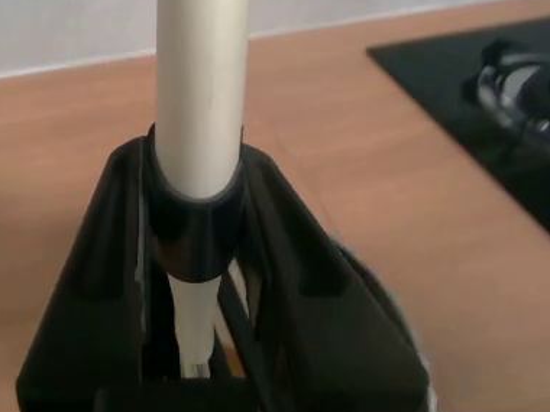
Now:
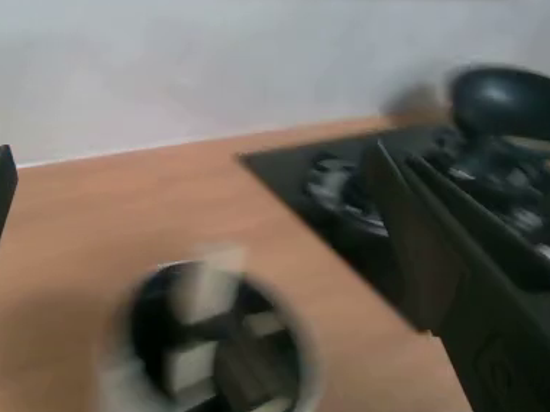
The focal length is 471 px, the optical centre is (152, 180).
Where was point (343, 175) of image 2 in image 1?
[535, 74]
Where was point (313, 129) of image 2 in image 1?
[492, 9]
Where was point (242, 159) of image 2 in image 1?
[369, 53]
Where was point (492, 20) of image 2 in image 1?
out of view
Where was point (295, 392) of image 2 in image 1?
out of view
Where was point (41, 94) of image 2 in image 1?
out of view
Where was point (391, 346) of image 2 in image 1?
out of view
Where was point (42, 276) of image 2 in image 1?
[74, 201]
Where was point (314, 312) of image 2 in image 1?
[458, 279]
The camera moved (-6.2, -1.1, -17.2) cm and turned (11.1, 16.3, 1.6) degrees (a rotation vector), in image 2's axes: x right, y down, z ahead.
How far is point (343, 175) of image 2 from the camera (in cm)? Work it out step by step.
Match in image 1: (535, 74)
Lens distortion: too large to triangulate
Depth ≈ 86.6 cm
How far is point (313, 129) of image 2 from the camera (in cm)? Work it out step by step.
Match in image 1: (492, 9)
Lens distortion: too large to triangulate
Depth ≈ 107.6 cm
